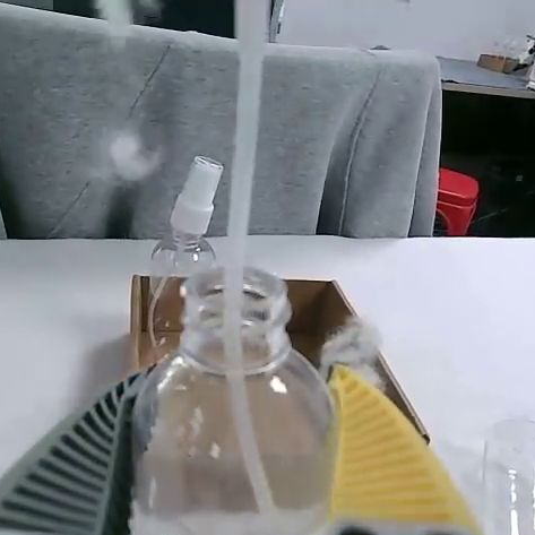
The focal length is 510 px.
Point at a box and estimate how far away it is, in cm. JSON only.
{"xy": [493, 62], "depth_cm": 207.3}
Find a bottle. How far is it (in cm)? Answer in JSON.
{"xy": [191, 489], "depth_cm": 10.1}
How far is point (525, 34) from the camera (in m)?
2.144
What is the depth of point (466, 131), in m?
1.870
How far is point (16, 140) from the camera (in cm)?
45.6
